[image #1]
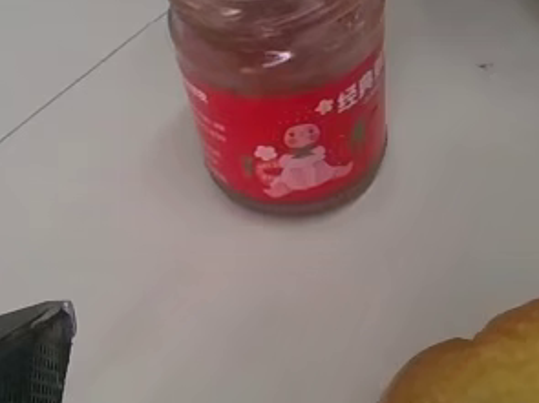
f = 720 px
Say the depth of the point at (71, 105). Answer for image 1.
27 cm
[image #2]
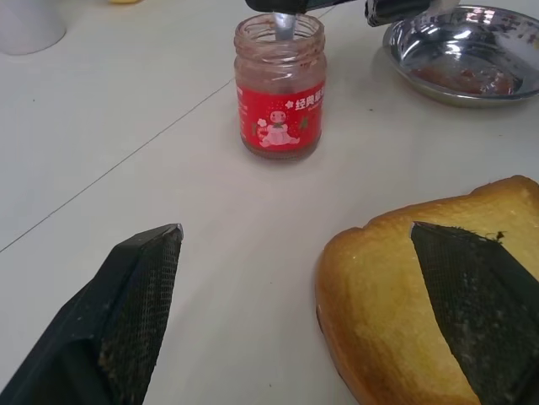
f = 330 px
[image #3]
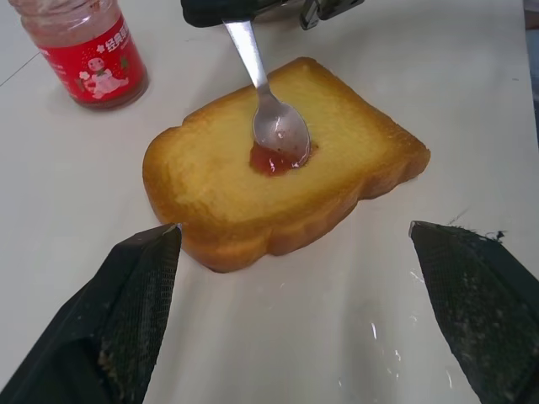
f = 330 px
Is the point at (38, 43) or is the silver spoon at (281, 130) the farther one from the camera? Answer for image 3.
The point at (38, 43)
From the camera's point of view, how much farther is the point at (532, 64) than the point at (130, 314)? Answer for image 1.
5 cm
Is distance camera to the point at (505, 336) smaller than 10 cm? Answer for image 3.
Yep
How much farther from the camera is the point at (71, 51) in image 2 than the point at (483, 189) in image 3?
18 cm
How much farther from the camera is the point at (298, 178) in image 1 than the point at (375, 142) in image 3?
3 cm
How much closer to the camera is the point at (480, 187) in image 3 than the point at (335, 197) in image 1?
4 cm
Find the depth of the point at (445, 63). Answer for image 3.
24 cm
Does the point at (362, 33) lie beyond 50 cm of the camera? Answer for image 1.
Nope
